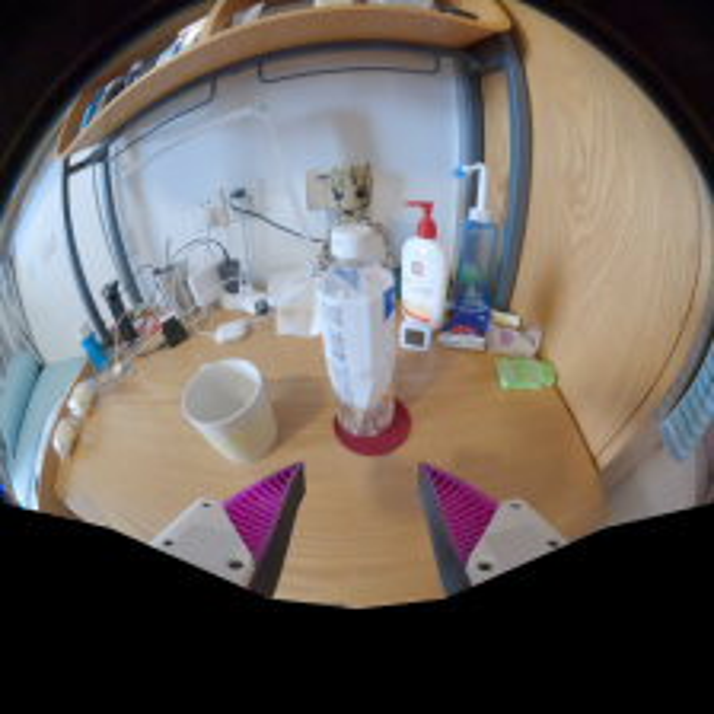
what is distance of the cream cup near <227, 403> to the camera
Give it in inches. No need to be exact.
12
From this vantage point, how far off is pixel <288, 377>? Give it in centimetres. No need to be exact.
37
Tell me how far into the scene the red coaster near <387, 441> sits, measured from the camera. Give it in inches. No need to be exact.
11
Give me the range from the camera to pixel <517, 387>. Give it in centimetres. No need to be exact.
31
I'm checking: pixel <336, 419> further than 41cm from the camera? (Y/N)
N
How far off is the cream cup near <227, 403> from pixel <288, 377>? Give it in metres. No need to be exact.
0.09
